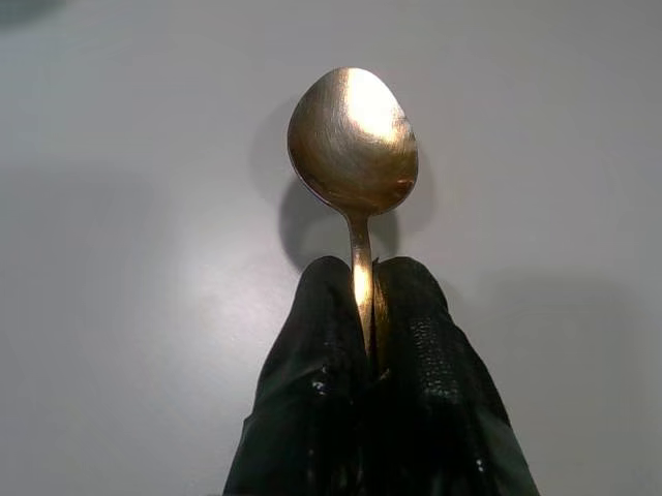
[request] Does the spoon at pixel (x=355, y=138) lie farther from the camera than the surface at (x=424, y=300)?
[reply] Yes
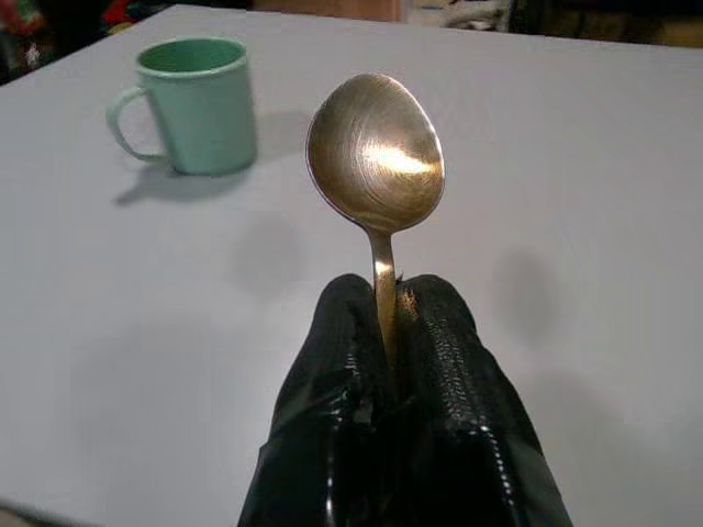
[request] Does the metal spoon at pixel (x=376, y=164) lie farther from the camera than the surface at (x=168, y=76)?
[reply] No
